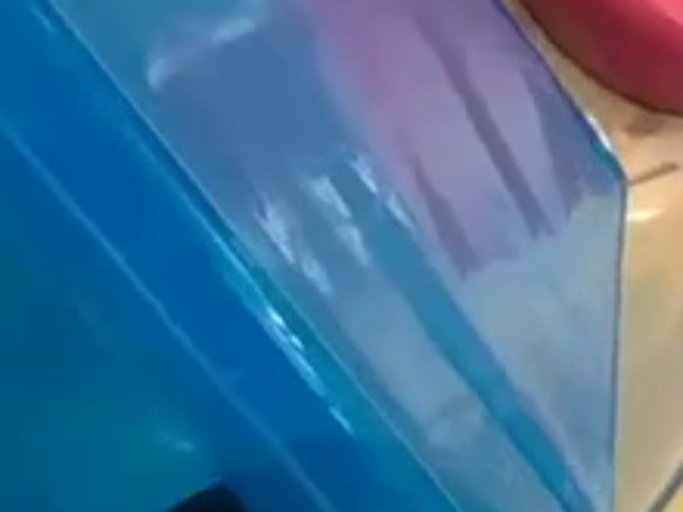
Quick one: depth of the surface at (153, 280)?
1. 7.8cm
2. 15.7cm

1

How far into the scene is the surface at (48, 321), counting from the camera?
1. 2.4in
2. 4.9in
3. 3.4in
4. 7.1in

4

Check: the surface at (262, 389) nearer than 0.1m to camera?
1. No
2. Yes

2

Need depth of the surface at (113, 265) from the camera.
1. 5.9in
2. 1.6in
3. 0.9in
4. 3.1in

4

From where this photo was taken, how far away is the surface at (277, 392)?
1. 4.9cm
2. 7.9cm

2

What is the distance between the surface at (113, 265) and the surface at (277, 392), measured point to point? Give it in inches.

0.6in

